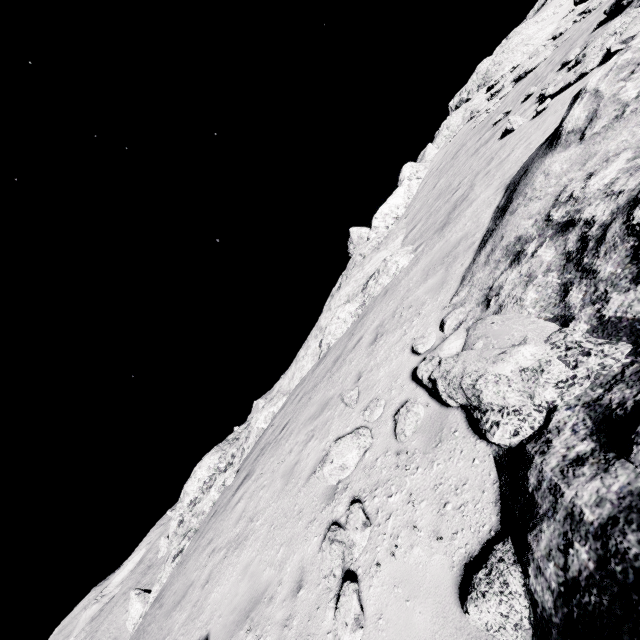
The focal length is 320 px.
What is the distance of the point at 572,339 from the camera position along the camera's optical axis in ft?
11.6

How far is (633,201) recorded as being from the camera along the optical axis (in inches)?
143

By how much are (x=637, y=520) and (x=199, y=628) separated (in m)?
7.67

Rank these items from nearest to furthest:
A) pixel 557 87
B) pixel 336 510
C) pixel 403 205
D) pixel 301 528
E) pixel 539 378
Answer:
pixel 539 378 → pixel 336 510 → pixel 301 528 → pixel 557 87 → pixel 403 205

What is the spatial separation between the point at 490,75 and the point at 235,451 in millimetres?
70088

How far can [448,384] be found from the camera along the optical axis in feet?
14.7

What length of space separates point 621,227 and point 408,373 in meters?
3.81

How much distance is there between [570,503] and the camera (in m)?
2.46

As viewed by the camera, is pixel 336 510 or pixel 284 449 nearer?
pixel 336 510

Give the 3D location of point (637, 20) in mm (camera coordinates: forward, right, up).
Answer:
(9953, 9875, 9316)

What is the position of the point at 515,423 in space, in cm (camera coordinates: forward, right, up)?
(352, 215, -114)

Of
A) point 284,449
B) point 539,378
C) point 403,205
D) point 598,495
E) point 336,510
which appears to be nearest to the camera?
point 598,495

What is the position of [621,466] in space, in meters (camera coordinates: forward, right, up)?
(2.32, 2.19, -1.06)

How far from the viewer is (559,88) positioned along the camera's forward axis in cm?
1169

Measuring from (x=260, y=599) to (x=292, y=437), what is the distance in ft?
13.0

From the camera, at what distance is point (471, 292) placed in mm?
6340

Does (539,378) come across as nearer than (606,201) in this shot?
Yes

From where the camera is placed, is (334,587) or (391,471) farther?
(391,471)

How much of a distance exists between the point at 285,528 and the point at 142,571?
8070 cm

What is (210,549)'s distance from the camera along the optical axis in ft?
28.0

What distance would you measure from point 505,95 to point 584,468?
26548mm

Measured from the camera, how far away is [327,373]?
34.4 ft

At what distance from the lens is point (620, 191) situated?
401 cm
